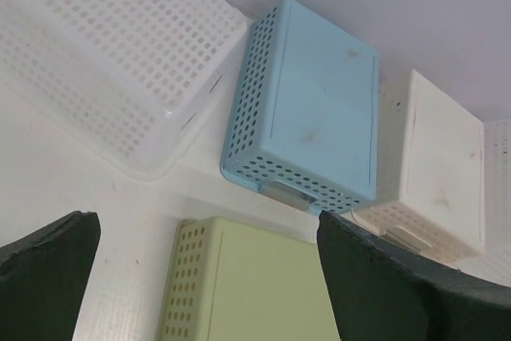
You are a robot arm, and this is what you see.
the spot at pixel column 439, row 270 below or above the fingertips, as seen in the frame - Below
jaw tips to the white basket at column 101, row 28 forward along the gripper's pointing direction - 27.6 centimeters
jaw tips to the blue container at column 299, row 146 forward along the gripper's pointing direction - 25.0 centimeters
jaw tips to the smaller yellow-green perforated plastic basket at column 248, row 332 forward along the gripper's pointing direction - 3.7 centimeters
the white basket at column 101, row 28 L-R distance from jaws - 10.8 centimeters to the left
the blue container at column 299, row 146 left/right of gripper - Right
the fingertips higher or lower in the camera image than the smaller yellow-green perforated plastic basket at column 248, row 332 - Higher
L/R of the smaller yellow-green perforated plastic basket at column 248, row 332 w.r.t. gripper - Right
